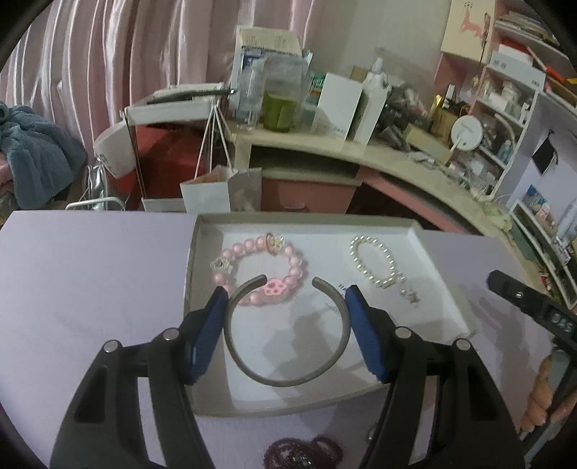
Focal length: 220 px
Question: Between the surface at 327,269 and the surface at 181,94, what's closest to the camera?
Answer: the surface at 327,269

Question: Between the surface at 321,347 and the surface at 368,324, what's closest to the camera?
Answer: the surface at 368,324

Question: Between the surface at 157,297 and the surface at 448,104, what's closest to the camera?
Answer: the surface at 157,297

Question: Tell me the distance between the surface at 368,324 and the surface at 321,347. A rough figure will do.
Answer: ~11cm

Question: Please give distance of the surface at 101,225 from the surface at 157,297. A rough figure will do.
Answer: ~14cm

